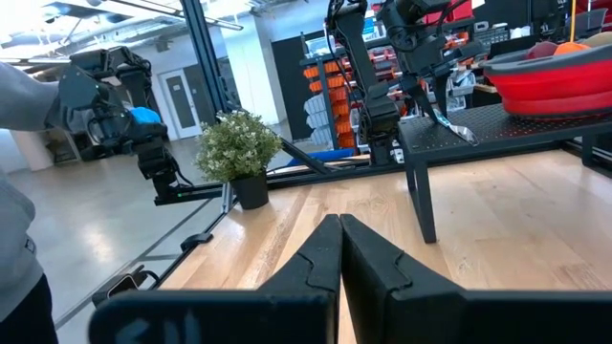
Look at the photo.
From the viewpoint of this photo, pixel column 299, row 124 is 16.7 ft away.
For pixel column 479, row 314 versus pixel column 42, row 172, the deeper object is pixel column 42, row 172.
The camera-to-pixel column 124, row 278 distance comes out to 1.4 ft.
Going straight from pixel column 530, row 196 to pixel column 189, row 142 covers 16.6 ft.
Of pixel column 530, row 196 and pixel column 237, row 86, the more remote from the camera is pixel column 237, row 86.
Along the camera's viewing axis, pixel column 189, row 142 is 16.3 ft out.
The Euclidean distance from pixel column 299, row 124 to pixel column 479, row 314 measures 16.8 ft.
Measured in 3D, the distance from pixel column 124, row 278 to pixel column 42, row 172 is 21.1 ft.
